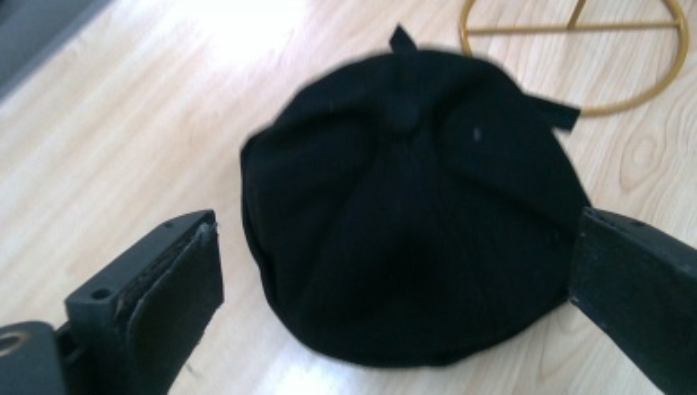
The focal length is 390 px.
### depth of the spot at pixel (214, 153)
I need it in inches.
11.9 inches.

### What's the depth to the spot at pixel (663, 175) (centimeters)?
24.1 centimeters.

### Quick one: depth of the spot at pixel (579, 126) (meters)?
0.262 meters.

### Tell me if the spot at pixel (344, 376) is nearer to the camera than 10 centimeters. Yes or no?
No.

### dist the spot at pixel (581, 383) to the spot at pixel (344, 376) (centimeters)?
12.9 centimeters.

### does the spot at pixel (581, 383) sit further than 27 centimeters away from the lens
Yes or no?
No.

